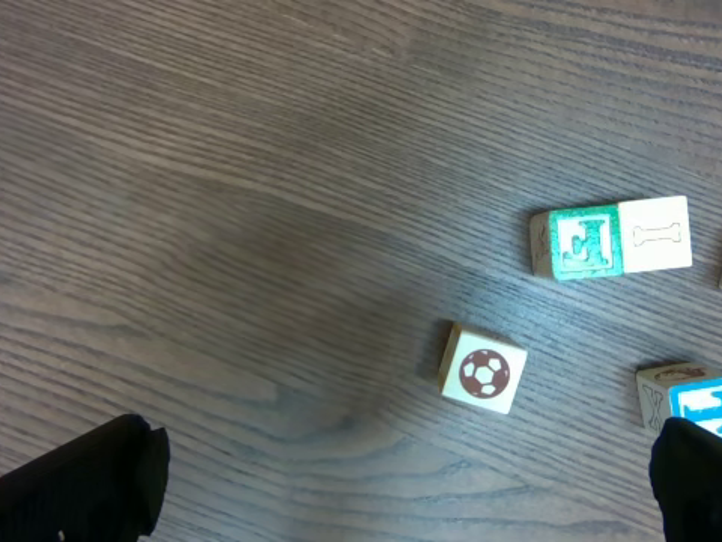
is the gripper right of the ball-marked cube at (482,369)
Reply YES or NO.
NO

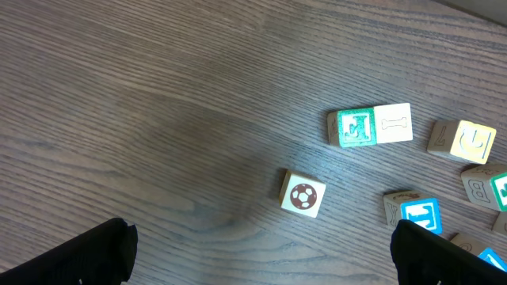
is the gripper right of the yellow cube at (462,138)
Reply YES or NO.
NO

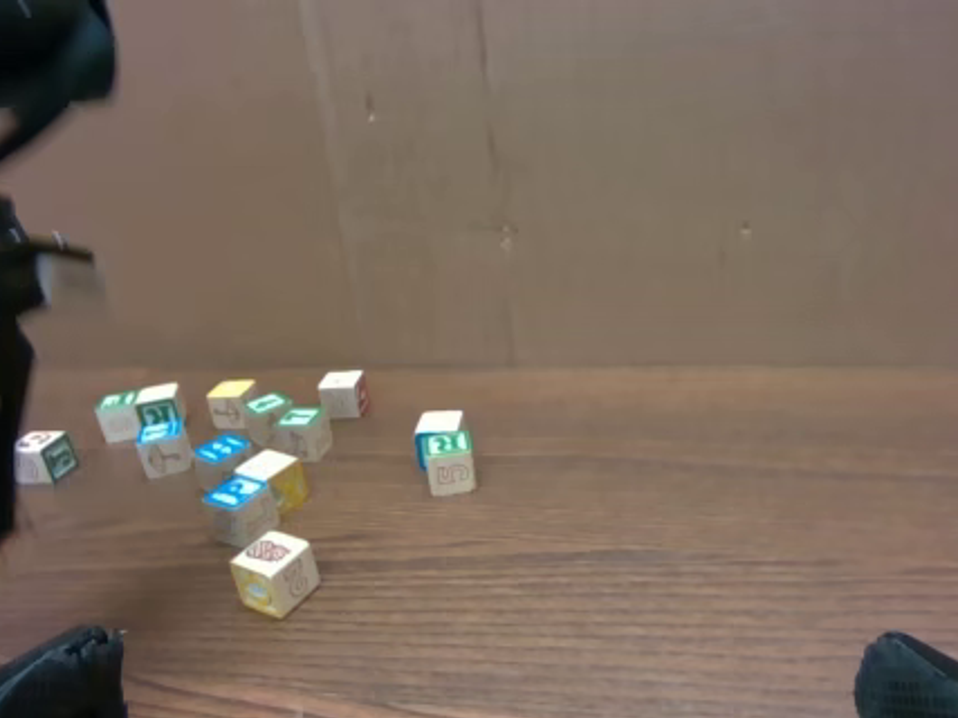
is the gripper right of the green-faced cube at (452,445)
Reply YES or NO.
YES

